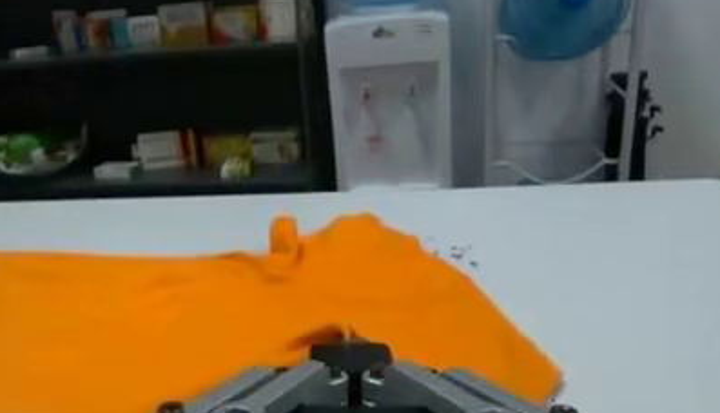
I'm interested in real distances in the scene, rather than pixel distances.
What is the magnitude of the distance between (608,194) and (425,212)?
177mm

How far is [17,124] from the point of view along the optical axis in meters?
1.951

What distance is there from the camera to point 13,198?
175.0cm

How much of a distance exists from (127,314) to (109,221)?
0.207m

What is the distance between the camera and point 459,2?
1705 mm

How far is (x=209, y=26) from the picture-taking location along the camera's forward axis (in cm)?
170.3

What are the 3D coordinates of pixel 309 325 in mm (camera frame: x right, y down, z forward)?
(-36, 83, 418)

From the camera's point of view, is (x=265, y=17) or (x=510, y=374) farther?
(x=265, y=17)

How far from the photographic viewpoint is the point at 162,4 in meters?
1.789

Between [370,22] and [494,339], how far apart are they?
1128mm

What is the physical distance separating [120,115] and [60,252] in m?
1.467

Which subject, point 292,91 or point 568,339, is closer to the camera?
point 568,339

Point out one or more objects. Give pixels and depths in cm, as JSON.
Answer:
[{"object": "T-shirt", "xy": [97, 345], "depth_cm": 41.2}]

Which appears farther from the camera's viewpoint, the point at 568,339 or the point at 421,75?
the point at 421,75

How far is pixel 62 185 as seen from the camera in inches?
69.09

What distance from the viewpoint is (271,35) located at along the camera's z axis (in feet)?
5.011

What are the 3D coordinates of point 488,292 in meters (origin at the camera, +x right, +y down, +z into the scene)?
(0.094, 0.064, 0.452)

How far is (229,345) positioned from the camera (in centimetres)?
40.5
